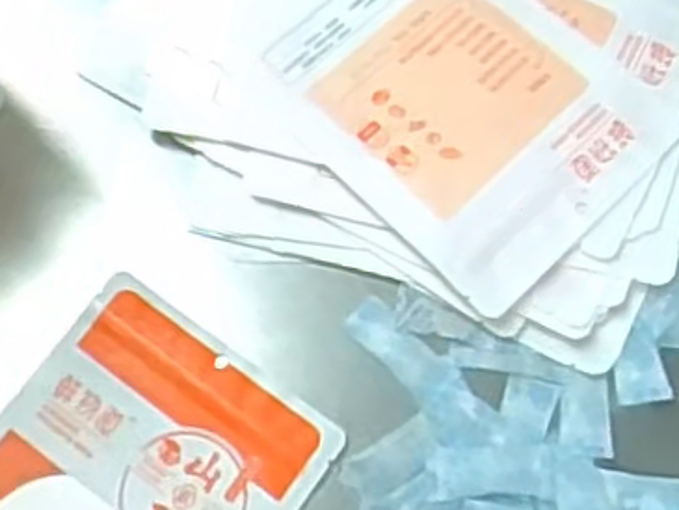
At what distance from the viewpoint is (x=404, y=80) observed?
26.08 inches

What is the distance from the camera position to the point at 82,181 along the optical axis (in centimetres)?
66.1

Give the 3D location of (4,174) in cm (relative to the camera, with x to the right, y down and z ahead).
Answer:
(-20.0, -4.8, 65.5)

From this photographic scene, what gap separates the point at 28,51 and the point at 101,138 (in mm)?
75

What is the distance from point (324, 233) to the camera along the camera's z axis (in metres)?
0.653

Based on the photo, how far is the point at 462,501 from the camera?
62.8 centimetres

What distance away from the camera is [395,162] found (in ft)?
2.113

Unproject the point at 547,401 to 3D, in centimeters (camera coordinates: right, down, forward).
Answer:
(11.7, 8.2, 65.3)

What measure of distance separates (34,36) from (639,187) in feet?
1.223

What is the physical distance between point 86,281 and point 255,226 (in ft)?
0.342

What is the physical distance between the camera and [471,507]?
626mm

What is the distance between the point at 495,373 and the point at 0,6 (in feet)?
1.230

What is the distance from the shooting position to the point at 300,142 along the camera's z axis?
2.148 ft

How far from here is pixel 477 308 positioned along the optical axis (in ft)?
2.075

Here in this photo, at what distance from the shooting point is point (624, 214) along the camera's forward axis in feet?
2.113

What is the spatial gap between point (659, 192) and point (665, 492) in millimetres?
166

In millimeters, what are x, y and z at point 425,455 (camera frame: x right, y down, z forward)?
(47, 110, 637)

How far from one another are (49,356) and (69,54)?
0.186m
